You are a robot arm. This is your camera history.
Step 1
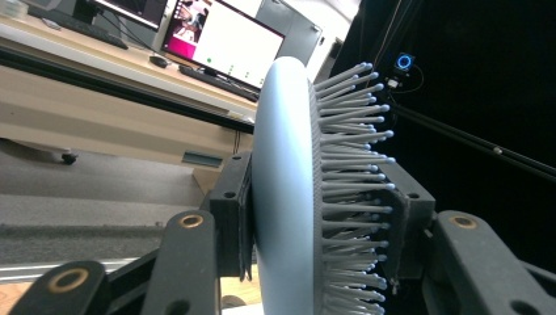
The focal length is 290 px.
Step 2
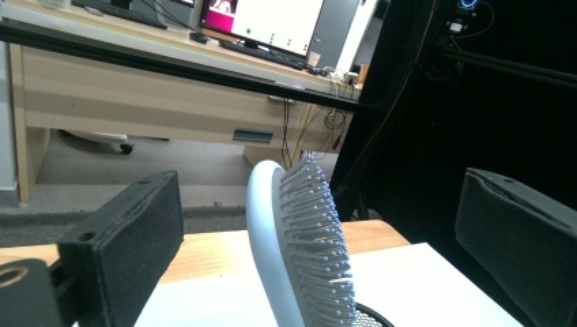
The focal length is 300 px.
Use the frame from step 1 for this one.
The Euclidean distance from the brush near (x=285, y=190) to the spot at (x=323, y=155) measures 2 cm.
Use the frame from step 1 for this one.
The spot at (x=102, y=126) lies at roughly 118 cm from the camera.
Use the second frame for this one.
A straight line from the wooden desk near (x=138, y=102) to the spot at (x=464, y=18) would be 137 cm long.
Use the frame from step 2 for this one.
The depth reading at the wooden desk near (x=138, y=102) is 119 cm.
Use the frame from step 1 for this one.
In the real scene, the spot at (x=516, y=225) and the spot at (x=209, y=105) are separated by 128 cm, point to point.
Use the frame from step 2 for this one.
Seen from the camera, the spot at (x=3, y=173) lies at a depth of 107 cm.
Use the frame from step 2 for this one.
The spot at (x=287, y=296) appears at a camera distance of 13 cm.
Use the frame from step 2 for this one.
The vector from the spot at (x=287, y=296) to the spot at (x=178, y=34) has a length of 138 cm.
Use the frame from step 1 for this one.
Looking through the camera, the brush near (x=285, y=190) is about 8 cm away.
